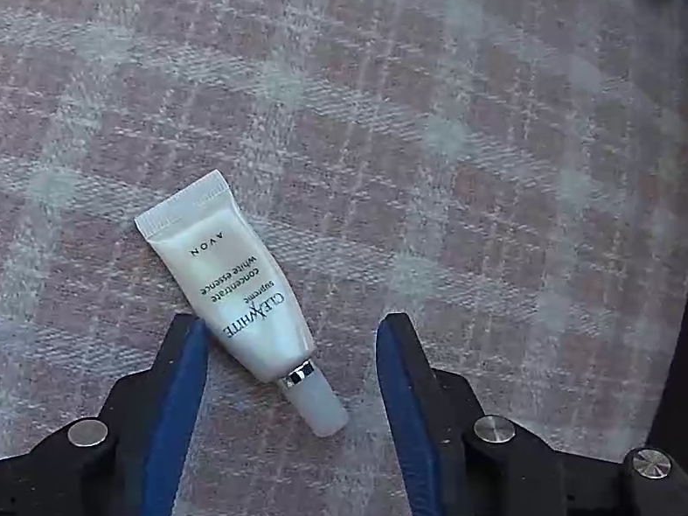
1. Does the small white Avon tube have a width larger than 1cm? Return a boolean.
True
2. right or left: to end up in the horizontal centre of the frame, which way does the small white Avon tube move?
Right
